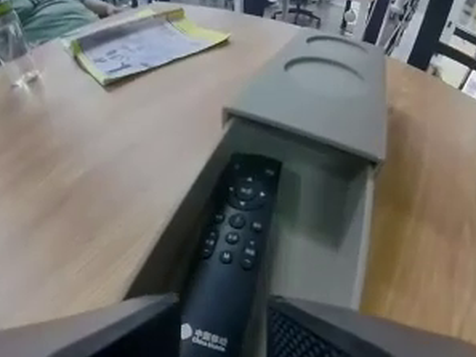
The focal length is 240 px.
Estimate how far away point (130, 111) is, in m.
0.289
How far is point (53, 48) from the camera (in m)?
0.496
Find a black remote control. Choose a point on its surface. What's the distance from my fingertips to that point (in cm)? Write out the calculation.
Where the fingertips would meet: at (209, 294), depth ≈ 10.7 cm
Black remote control: at (233, 248), depth ≈ 14.3 cm
Ahead = object depth − fingertip depth = 14.3 − 10.7 = 3.6 cm
Right of the fingertips ≈ 1.2 cm
Down from the fingertips ≈ -1.2 cm
Straight-line distance = √(ahead² + right² + down²) = √(3.6² + 1.2² + (-1.2)²) = 4.0 cm
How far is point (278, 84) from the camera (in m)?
0.192
